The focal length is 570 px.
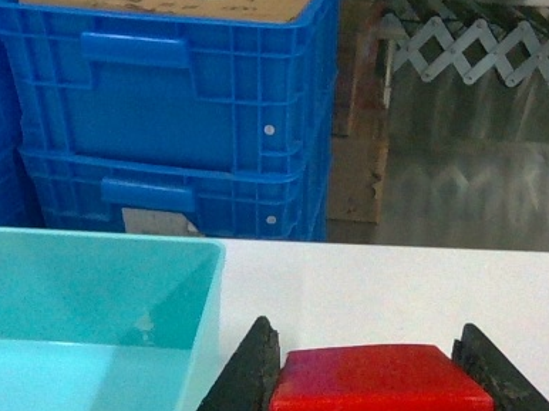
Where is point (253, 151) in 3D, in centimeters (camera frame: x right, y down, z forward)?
(-2.2, -5.6, 60.0)

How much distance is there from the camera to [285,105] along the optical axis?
1.882 feet

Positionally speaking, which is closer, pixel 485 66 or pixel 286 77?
pixel 286 77

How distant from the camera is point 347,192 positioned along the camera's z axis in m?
1.085

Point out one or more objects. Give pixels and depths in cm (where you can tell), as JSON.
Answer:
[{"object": "blue box", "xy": [34, 251]}, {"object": "folding grey lattice", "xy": [516, 56], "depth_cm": 146.3}]

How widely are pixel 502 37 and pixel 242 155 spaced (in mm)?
1082

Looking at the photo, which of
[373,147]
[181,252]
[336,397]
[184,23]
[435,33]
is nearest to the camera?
[336,397]

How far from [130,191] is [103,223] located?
0.074 meters

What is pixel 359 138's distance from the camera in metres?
1.036

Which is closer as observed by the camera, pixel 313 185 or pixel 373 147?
pixel 313 185

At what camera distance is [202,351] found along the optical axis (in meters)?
0.332

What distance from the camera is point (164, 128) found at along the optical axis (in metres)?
0.608

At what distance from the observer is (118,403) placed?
403 mm

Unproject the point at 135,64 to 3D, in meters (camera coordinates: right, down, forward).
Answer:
(-0.137, -0.139, 0.574)

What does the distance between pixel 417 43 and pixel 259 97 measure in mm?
987

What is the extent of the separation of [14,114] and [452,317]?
509 mm

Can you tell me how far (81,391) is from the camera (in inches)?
16.19

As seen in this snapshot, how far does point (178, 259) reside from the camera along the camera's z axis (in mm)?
405
